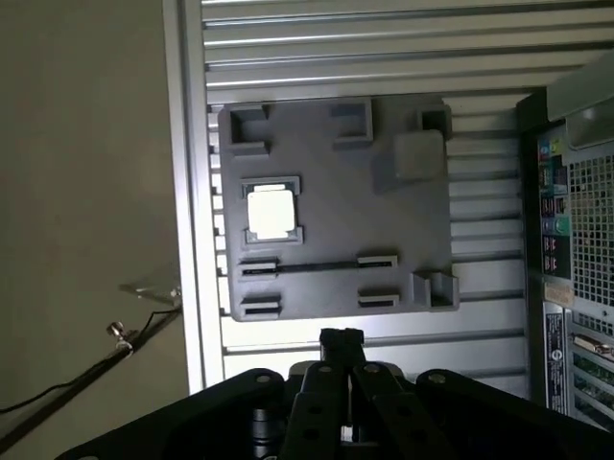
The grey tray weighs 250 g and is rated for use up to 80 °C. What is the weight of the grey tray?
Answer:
250 g
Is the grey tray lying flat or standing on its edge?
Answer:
Lying flat
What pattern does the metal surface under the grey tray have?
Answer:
It has long parallel ridges and grooves running across it.
How far from the grey tray seen at (403, 249) is the cpu seen at (271, 214) (cm)? A rough figure will do. Spell it out.
Answer:
thirteen centimetres
Depth difference? point (389, 356) vs. point (569, 237). In cm, please. A rough figure will do. Spell it out.
Answer:
six centimetres
Depth reading at the cpu seen at (271, 214) (cm)? A rough figure will do. Spell it out.
Answer:
thirty-four centimetres
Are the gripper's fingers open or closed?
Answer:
They look closed
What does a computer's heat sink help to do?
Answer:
Carry heat away from components
